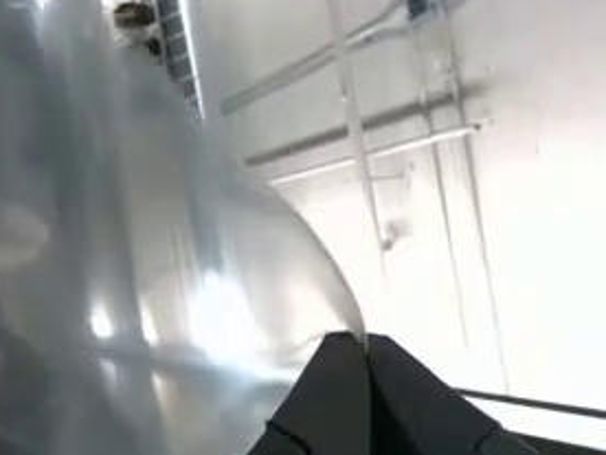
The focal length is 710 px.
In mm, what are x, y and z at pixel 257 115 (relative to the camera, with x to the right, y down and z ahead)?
(-261, -641, 4103)

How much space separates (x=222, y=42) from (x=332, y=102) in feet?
3.897

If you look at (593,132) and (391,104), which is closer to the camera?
(593,132)

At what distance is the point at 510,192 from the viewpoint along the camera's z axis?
2.663 m

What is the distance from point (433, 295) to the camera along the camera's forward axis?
9.861 feet

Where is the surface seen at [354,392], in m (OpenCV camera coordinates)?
(0.006, 0.019, 0.083)

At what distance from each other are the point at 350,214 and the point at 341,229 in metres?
0.100

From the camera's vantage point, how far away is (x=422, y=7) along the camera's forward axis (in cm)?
298.9

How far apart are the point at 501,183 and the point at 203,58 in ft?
7.944

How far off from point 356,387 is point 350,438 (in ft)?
0.040

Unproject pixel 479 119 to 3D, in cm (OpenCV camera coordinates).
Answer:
(68.2, -41.5, 276.7)

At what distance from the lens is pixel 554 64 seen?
2.478m

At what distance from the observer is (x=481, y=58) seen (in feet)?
9.004

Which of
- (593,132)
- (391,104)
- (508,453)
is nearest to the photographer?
(508,453)

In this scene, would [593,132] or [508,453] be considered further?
[593,132]

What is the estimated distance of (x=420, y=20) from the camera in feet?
9.859

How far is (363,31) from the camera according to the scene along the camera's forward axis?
3.288 meters

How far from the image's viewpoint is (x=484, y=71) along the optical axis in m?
2.737

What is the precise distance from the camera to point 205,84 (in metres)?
4.487

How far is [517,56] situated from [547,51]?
0.431 ft

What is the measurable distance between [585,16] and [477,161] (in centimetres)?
65.7

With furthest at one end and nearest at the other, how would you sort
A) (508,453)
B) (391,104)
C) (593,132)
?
(391,104), (593,132), (508,453)
